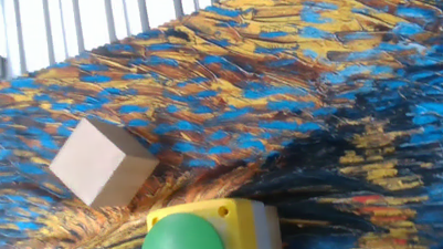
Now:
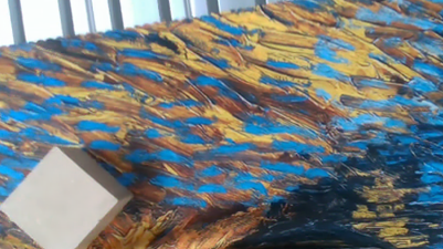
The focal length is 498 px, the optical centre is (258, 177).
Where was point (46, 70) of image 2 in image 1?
[99, 70]
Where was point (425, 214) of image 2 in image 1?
[417, 154]
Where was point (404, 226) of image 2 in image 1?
[393, 167]
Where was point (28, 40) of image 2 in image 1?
[86, 50]
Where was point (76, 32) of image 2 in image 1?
[118, 38]
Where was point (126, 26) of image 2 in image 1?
[152, 27]
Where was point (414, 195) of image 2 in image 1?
[406, 137]
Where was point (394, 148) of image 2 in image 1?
[382, 94]
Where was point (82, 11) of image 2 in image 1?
[122, 23]
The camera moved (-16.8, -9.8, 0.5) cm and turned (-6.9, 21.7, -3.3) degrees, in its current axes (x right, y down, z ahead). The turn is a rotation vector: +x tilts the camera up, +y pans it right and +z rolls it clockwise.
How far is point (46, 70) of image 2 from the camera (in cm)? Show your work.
Same point in image 1: (99, 70)
Lens distortion: small
With the camera's turn undone = (99, 70) rotated by (6.9, -21.7, 3.3) degrees = (-153, -47)
Shift in x = -153 − 46 = -199 px
Pixels from centre = -153 − 258 = -411 px
Depth = (focal length × move right − pixels from centre × move ahead) / shift = (498 × (-16.8) − (-411) × 0.5) / (-199) = (-8366.4 − (-205.5)) / (-199) = -8160.9 / (-199) = 41.0 cm
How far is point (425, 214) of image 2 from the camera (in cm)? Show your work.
Same point in image 1: (417, 154)
Lens distortion: small
With the camera's turn undone = (417, 154) rotated by (6.9, -21.7, 3.3) degrees = (227, 99)
Shift in x = 227 − 425 = -198 px
Pixels from centre = 227 − 258 = -31 px
Depth = (focal length × move right − pixels from centre × move ahead) / shift = (498 × (-16.8) − (-31) × 0.5) / (-198) = (-8366.4 − (-15.5)) / (-198) = -8350.9 / (-198) = 42.2 cm
